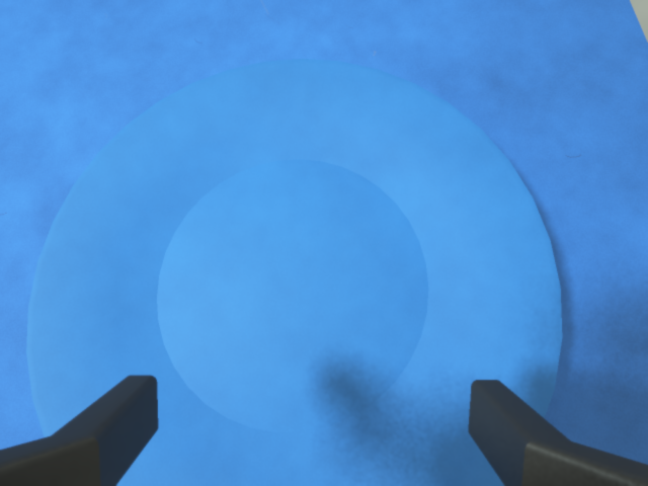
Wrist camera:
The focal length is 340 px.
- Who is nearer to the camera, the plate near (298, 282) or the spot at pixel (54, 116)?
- The plate near (298, 282) is nearer the lens.
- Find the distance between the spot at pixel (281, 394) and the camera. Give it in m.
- The spot at pixel (281, 394) sits about 0.169 m away.
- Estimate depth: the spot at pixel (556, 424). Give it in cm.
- Somewhere near 16.1 cm.
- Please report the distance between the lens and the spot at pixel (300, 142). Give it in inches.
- Estimated at 8.0 in.
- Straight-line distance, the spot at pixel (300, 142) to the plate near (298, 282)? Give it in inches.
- My estimate is 3.3 in.
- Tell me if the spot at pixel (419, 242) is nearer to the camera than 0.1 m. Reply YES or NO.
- NO
